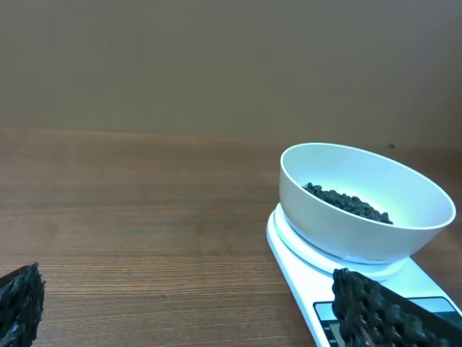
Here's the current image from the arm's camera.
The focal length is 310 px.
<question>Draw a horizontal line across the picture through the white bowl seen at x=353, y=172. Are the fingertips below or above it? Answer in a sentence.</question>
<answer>In the picture, the fingertips are below the white bowl seen at x=353, y=172.</answer>
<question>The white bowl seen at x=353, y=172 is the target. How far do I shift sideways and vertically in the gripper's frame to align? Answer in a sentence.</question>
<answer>It's 199 millimetres right and 98 millimetres down in the gripper's frame.</answer>
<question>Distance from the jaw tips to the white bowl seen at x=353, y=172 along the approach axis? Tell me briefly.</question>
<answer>Something like 284 millimetres.</answer>
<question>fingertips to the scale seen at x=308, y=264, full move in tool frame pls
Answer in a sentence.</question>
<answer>The hand-frame displacement from the fingertips to the scale seen at x=308, y=264 is 113 millimetres right, 146 millimetres down and 170 millimetres forward.</answer>
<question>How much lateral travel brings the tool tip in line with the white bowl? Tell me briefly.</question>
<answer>Maybe 199 millimetres right.</answer>
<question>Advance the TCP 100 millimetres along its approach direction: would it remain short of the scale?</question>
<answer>Yes</answer>
